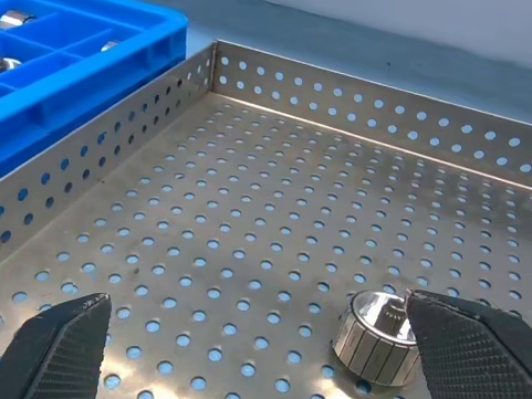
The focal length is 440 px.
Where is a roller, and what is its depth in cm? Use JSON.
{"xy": [376, 335], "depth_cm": 17.3}
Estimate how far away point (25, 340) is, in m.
0.073
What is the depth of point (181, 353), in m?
0.193
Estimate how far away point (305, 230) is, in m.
0.256
